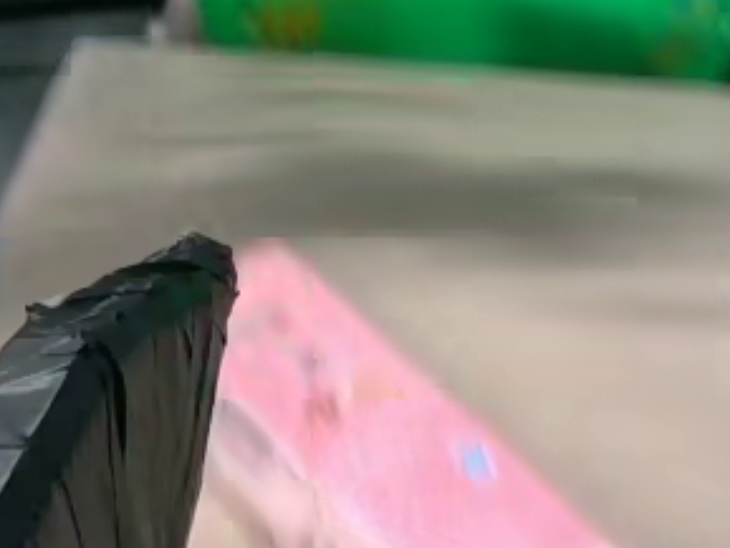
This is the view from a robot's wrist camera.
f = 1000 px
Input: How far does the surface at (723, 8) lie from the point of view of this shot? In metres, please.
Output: about 0.576 m
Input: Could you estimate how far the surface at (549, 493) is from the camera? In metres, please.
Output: about 0.269 m
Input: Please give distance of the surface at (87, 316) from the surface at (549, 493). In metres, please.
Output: about 0.209 m
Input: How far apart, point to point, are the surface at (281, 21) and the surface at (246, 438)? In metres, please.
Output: about 0.332 m
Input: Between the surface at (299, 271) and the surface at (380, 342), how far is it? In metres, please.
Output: about 0.042 m
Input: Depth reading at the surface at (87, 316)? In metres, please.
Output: about 0.081 m
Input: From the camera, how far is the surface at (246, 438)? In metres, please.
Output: about 0.304 m
